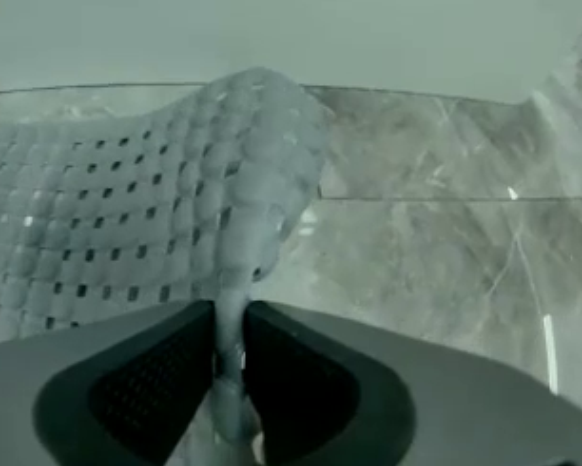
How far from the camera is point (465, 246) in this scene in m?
0.316

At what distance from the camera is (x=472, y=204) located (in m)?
0.334

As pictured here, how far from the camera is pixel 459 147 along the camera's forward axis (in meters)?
0.358

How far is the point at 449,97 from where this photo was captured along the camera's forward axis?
0.384 meters

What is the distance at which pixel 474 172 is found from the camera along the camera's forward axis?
1.149ft
